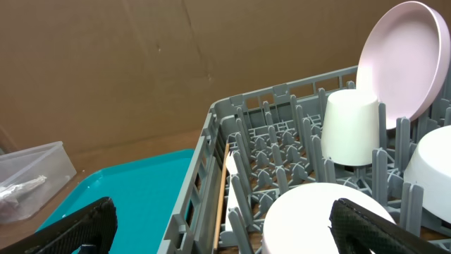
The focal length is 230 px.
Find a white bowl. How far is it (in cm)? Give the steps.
Location: (349, 137)
Edges: (350, 89), (350, 165)
Size in pixels = 165 - 89 = 76 px
Actual size ≈ 9.9 cm
Depth = focal length · actual size / size in pixels = 230 · 9.9 / 76 = 30.0 cm
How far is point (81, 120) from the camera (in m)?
0.72
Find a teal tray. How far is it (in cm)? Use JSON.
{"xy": [141, 183], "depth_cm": 49.4}
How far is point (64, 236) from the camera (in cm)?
6.5
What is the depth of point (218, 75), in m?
0.59
